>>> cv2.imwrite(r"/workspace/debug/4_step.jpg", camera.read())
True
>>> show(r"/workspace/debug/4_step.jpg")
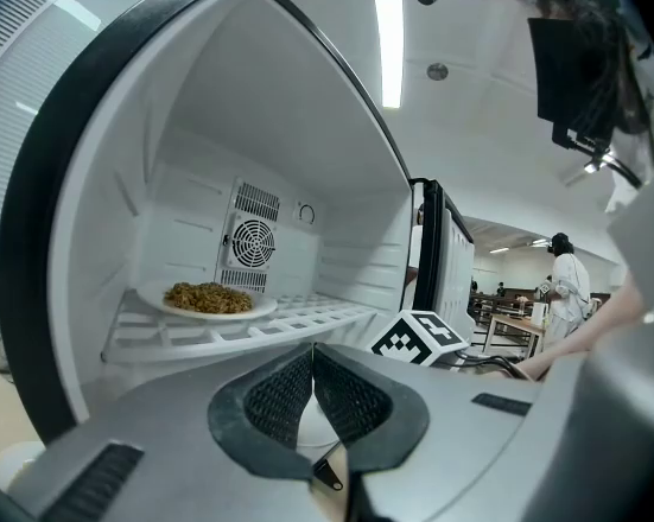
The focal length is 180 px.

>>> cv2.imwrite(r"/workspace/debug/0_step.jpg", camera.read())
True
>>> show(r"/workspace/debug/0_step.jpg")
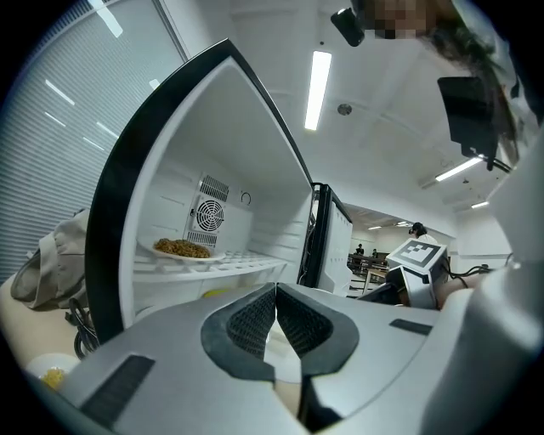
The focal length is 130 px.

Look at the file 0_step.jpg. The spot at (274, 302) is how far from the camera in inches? 3.9
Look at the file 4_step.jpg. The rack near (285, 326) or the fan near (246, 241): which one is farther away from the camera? fan
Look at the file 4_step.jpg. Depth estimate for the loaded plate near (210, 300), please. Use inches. 5.7
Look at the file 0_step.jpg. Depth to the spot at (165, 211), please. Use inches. 8.7
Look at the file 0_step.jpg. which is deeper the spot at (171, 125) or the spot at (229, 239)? spot at (229, 239)
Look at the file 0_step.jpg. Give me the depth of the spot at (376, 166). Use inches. 93.2
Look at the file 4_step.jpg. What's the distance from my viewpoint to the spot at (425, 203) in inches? 12.2
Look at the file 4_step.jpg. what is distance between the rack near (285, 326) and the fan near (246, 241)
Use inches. 6.7
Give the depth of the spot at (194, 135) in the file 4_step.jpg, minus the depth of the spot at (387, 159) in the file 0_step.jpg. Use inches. -82.7
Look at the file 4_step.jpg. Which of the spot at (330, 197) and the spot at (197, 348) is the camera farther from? spot at (330, 197)
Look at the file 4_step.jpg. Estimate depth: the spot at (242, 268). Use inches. 10.9
